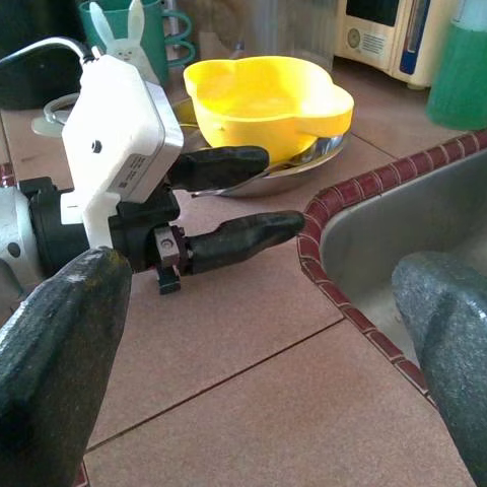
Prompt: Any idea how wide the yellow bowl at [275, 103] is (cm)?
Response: 11.4 cm

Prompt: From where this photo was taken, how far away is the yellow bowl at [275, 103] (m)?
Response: 0.348 m

